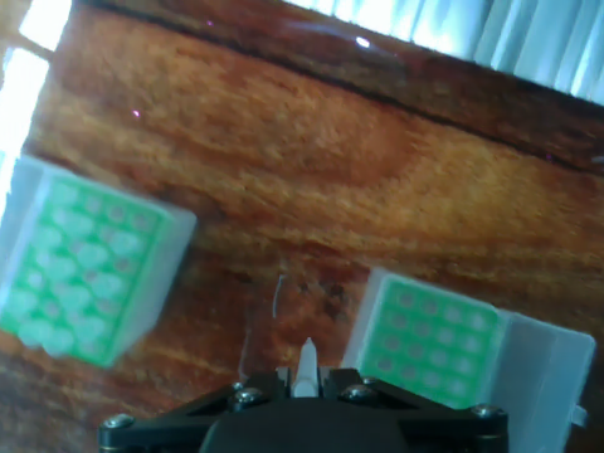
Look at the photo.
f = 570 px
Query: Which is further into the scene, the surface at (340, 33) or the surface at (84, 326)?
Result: the surface at (340, 33)
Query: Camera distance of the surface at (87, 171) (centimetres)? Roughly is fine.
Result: 55 centimeters
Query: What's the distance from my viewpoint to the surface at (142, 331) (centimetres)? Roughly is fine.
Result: 50 centimeters
